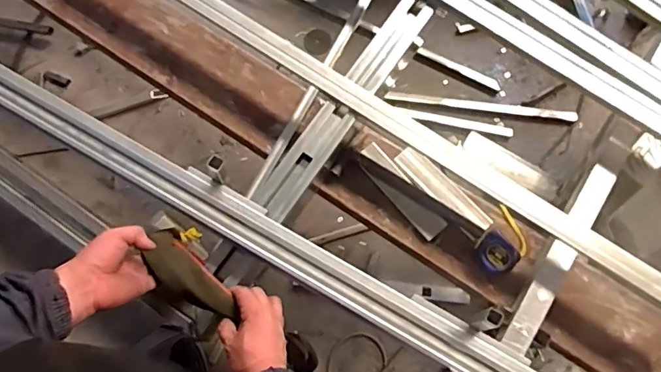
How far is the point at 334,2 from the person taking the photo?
5.752 feet

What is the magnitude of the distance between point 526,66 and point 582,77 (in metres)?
0.816

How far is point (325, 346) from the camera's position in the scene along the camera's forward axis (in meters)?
1.472

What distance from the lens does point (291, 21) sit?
174.0 cm

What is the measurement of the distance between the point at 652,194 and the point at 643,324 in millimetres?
939

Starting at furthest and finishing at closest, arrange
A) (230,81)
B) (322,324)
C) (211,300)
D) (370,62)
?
1. (322,324)
2. (230,81)
3. (370,62)
4. (211,300)

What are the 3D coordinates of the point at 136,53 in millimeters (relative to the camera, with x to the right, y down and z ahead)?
(-368, -252, 988)

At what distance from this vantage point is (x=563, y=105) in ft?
5.416

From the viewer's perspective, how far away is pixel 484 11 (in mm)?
895

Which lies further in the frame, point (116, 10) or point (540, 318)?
point (116, 10)

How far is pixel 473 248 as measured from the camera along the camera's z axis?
34.32 inches

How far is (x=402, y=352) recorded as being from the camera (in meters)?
1.442

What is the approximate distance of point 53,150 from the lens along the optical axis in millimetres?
1584

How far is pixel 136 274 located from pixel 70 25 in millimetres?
593

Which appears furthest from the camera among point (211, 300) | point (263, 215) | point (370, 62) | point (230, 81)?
point (230, 81)

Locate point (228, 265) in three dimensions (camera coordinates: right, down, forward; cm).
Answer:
(-15.7, 12.4, 80.3)

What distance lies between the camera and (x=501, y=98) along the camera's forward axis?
5.447 feet

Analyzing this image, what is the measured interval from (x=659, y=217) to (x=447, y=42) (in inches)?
33.63

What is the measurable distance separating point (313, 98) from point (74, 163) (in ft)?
3.253

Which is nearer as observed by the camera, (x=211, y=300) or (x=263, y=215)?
(x=211, y=300)

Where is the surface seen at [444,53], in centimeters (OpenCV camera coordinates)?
(38.3, -44.7, 175.0)

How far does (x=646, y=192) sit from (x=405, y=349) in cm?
91.4

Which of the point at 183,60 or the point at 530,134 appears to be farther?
the point at 530,134
